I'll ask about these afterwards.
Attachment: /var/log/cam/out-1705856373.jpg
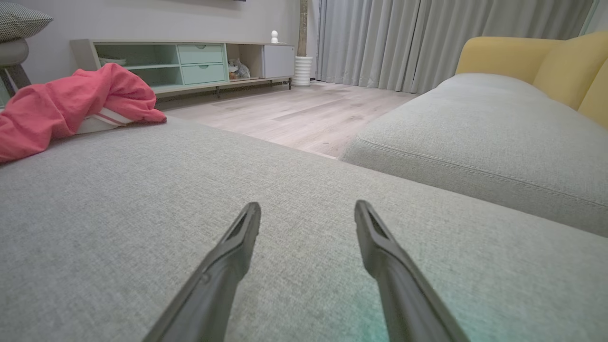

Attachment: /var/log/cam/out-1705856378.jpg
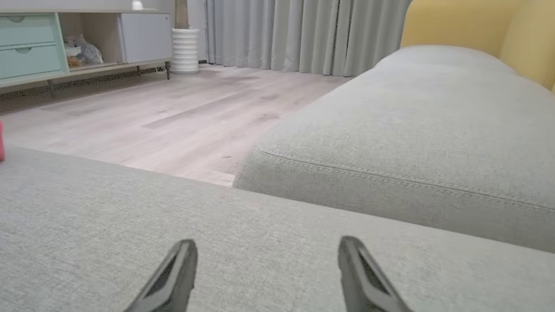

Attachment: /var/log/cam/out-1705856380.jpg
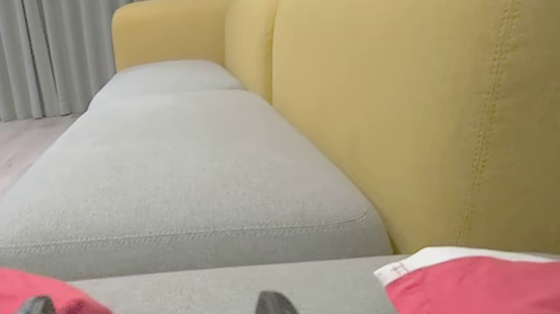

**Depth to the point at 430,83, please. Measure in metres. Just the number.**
0.64

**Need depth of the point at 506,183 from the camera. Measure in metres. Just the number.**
0.58

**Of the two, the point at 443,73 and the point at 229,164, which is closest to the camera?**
point at 443,73

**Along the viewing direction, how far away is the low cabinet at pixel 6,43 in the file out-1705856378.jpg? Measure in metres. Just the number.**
1.83

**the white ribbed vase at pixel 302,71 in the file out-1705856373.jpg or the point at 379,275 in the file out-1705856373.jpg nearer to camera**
point at 379,275 in the file out-1705856373.jpg

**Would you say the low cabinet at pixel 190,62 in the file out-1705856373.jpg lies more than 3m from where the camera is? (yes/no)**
no

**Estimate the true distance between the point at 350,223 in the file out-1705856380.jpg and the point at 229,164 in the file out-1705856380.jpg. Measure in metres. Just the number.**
0.21

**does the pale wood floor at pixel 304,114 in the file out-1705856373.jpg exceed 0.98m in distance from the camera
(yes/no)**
yes

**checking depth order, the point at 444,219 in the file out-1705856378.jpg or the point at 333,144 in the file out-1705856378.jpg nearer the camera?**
point at 444,219 in the file out-1705856378.jpg

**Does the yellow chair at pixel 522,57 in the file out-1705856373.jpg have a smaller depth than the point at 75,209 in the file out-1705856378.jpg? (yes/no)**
no

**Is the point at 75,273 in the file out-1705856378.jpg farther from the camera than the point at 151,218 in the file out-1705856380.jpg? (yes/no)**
no

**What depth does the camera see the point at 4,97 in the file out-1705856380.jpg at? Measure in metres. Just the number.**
3.43

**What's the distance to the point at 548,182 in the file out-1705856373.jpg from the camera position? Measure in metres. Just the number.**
0.31

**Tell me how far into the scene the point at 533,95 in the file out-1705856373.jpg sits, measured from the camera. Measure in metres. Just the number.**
0.90

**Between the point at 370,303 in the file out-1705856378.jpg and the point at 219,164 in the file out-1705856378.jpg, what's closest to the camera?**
point at 370,303 in the file out-1705856378.jpg

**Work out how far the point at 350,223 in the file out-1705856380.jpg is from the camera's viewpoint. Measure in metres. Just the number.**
0.65

